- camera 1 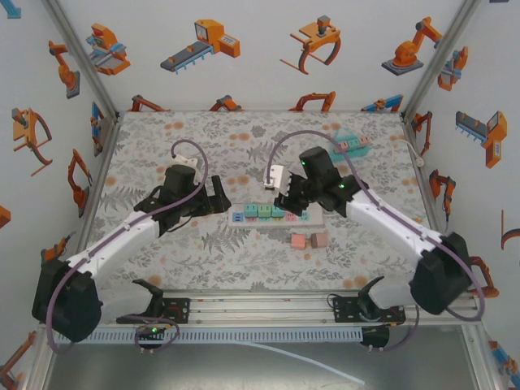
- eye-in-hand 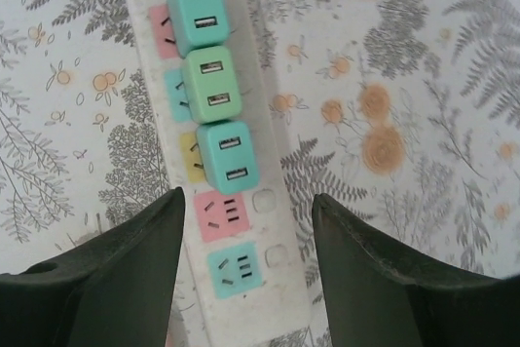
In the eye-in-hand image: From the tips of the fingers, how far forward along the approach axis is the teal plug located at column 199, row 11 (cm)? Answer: Approx. 10.9 cm.
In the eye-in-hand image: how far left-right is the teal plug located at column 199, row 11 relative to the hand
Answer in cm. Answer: Left 2.8 cm.
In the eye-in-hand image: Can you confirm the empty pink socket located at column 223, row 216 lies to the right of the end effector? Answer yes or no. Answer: No.
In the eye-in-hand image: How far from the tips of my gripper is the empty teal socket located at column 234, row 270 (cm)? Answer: Approx. 13.6 cm.
